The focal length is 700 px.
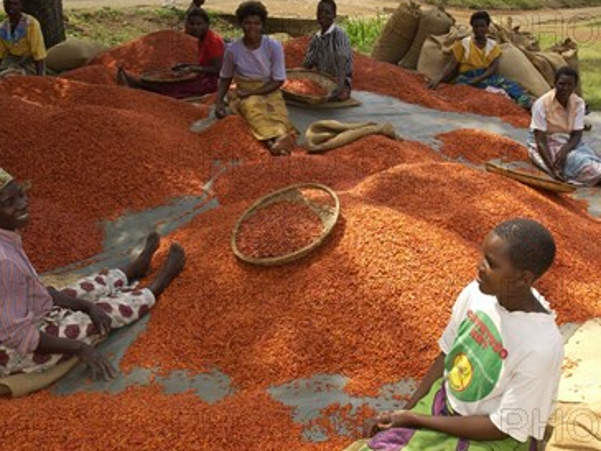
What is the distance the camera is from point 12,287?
2342 millimetres

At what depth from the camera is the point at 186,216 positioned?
3.91 m

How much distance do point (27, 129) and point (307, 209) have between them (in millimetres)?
2074

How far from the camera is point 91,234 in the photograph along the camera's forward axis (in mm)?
3689

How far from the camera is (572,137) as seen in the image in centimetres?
458

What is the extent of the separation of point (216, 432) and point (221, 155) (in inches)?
102

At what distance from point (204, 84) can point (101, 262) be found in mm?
2719

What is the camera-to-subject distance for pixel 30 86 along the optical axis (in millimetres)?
5293

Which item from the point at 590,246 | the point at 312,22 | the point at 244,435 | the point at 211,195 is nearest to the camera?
the point at 244,435

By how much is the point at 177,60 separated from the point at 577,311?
16.4 ft

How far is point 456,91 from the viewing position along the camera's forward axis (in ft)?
21.3

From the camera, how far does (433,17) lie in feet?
24.6

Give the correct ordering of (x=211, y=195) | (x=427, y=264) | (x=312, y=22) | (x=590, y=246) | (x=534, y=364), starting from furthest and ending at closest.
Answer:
(x=312, y=22) > (x=211, y=195) > (x=590, y=246) > (x=427, y=264) > (x=534, y=364)

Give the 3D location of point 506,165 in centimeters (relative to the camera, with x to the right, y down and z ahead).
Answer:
(139, -41, 467)

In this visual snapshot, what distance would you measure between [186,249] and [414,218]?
1051 mm

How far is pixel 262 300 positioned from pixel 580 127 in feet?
9.19

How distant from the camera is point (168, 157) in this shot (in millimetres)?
4275

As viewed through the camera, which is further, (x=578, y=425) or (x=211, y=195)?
(x=211, y=195)

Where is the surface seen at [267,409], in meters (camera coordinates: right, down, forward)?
(-0.11, 0.60, 2.31)

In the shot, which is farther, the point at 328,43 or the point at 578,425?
the point at 328,43

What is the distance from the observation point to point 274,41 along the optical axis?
4894 millimetres

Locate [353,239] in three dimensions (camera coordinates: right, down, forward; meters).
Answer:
(0.22, 0.06, 2.91)

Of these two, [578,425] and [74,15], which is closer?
[578,425]
